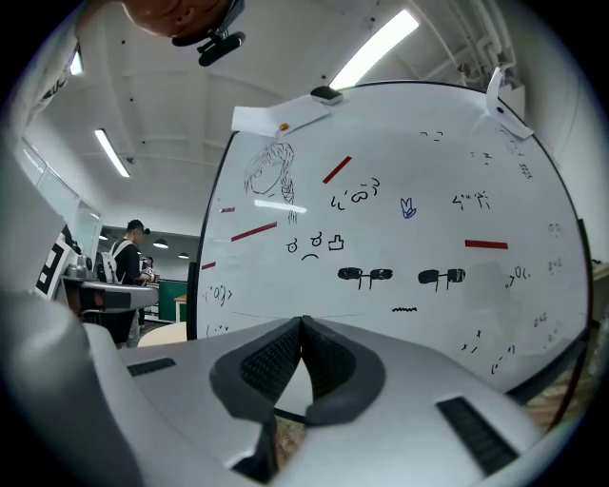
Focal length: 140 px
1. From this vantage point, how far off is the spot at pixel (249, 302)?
About 26.1 centimeters
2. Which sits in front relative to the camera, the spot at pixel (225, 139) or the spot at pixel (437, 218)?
The spot at pixel (437, 218)
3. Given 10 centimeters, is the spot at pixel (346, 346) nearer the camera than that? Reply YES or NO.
YES
